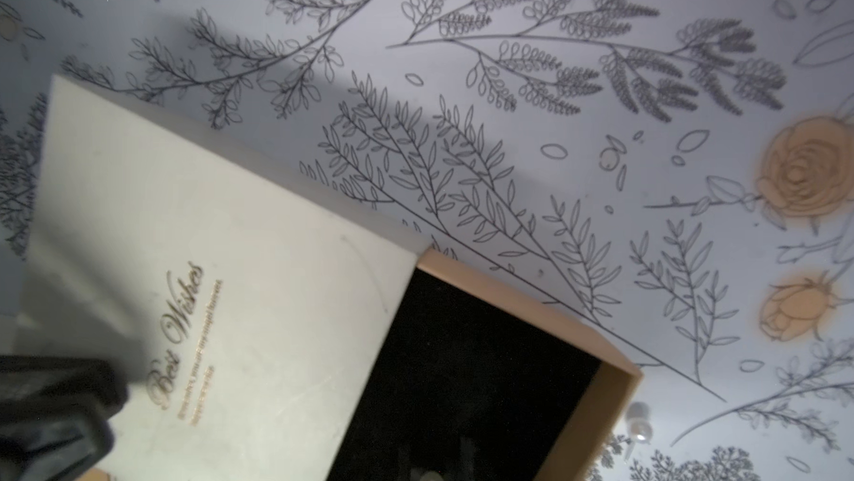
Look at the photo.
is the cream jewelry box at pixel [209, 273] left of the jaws yep
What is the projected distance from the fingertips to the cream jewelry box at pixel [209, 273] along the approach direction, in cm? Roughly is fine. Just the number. 1
